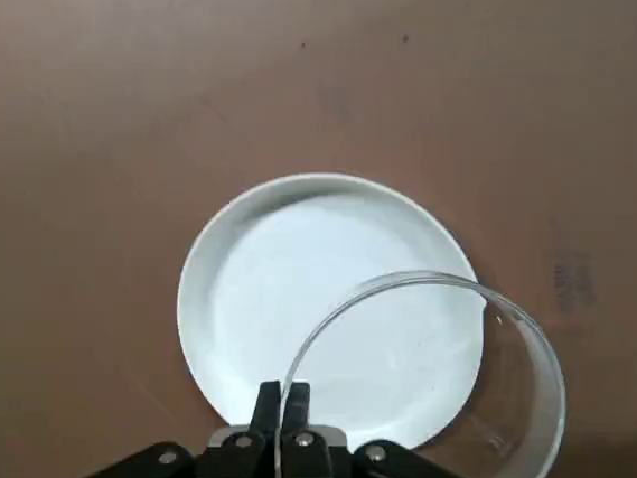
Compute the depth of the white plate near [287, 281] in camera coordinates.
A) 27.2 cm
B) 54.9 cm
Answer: A) 27.2 cm
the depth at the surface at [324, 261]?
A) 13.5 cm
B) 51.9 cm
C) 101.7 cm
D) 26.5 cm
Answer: D) 26.5 cm
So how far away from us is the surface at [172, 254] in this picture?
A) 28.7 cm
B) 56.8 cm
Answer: A) 28.7 cm
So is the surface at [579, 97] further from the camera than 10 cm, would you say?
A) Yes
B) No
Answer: A) Yes
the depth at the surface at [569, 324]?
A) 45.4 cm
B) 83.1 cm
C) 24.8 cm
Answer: C) 24.8 cm
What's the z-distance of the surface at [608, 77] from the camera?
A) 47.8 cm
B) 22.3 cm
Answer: B) 22.3 cm
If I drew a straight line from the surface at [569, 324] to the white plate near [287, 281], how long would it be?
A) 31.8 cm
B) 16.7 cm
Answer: B) 16.7 cm
